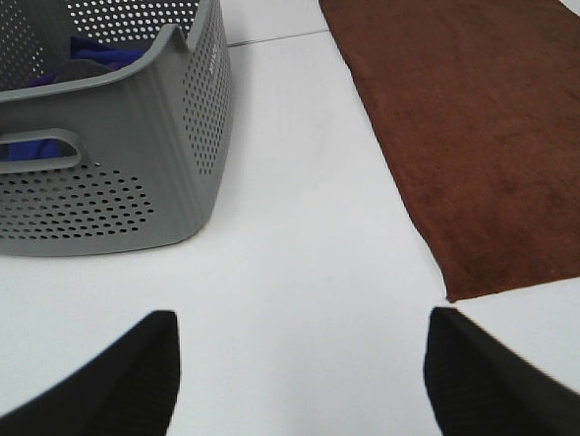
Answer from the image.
What's the along-axis gap between the gripper tips and the basket located at (107, 148)?

roughly 25 centimeters

lateral delta fingertips to the basket located at (107, 148)

left: 14 centimeters

